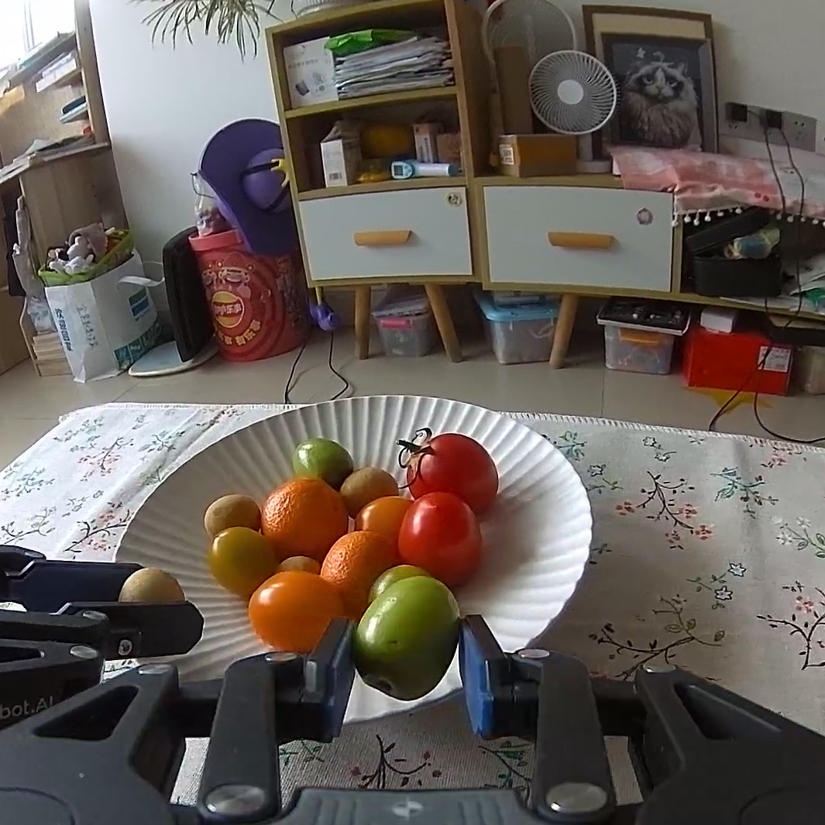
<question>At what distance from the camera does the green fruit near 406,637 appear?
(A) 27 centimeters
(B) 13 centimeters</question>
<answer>B</answer>
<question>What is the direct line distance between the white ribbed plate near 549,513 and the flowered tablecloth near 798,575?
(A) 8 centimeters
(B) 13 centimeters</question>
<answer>B</answer>
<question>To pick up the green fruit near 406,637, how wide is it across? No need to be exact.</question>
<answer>2 centimeters</answer>
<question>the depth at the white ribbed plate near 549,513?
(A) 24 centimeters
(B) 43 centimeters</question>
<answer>A</answer>
